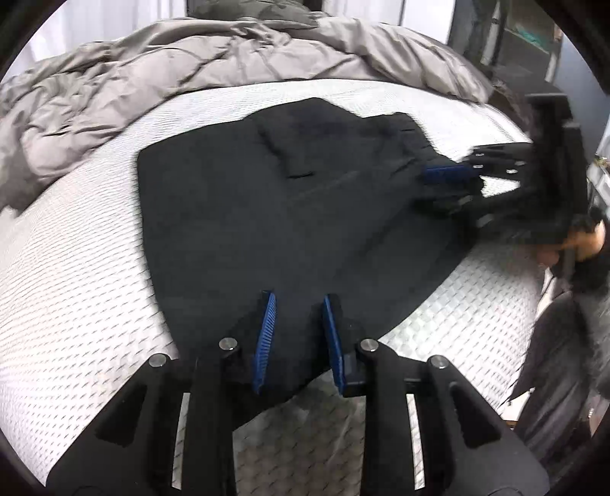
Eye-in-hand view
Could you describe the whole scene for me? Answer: A dark piece of fabric, possibly a garment, lies on a white textured bed surface, with crumpled grey bedding pushed to the far side. A black gripper with blue-lined fingers reaches in from the bottom of the view, and another black gripper is at the cloth's right side. Part of a person's hand is visible by the gripper on the right.
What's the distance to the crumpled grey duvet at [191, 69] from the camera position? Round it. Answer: Around 39 centimetres.
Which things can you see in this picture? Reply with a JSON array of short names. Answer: ["black cloth or garment", "white textured mattress or bed cover", "crumpled grey bedding", "black gripper with blue finger pads", "second black gripper", "hand"]
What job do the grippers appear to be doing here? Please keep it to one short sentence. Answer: They appear to be folding or straightening a dark piece of cloth on a bed.
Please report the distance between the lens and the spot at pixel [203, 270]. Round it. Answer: Around 13 centimetres.
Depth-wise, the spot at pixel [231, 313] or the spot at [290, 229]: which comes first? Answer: The spot at pixel [231, 313].
